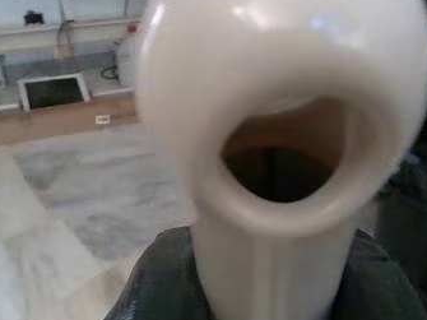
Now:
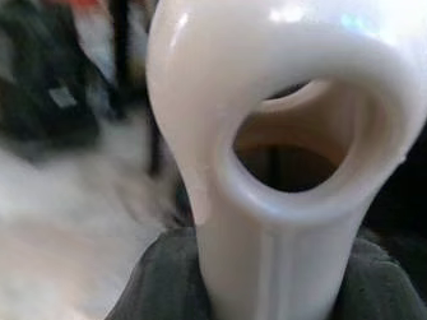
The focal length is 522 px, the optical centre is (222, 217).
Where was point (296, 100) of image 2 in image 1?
moved
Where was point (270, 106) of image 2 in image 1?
moved
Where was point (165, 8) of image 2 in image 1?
moved
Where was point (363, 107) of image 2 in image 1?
on the gripper
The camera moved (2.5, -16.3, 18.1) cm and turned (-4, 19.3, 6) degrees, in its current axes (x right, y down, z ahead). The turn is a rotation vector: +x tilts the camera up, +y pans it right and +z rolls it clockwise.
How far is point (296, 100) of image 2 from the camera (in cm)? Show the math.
Same point in image 1: it moved, so can't triangulate
Estimated depth ≈ 6.8 cm
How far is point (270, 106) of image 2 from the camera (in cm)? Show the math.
Same point in image 1: it moved, so can't triangulate
Estimated depth ≈ 7.0 cm
